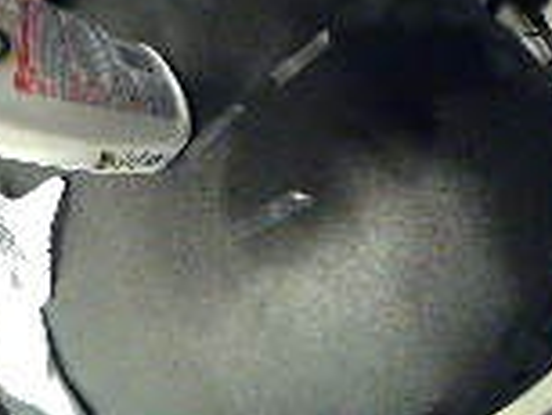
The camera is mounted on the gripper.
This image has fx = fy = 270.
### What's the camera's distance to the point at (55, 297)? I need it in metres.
Looks like 0.239 m.

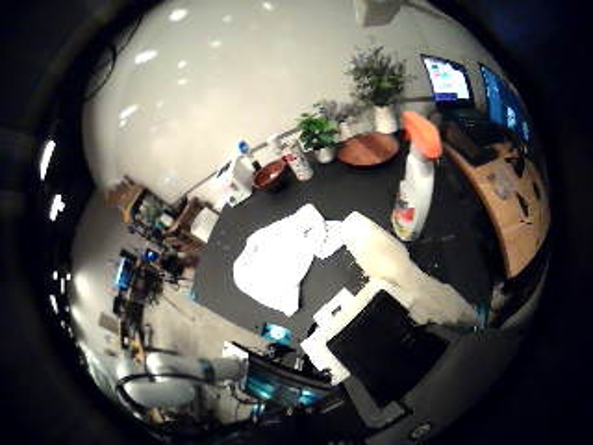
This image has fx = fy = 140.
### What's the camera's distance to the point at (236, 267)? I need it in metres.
Looks like 0.489 m.

